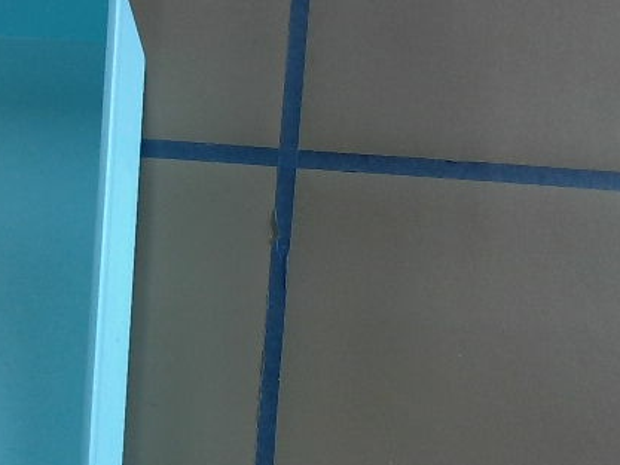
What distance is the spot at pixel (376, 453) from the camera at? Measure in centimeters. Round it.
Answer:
37
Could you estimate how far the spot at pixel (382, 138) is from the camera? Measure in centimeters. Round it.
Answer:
39
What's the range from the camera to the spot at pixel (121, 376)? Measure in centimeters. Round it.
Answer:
34
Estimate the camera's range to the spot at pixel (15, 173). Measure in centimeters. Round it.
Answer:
37
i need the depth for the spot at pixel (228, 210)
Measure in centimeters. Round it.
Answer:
38
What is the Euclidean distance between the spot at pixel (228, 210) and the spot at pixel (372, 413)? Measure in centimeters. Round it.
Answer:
14
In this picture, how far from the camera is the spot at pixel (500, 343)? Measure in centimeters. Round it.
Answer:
38
